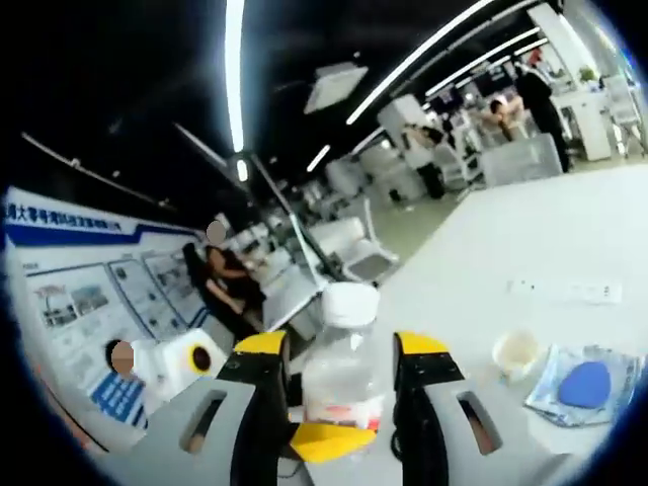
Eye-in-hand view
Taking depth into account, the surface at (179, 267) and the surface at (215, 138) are 7.3 ft apart.
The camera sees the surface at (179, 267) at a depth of 9.7 ft.
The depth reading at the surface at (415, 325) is 1.6 ft.
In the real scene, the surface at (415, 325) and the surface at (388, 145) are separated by 14.5 ft, point to point.
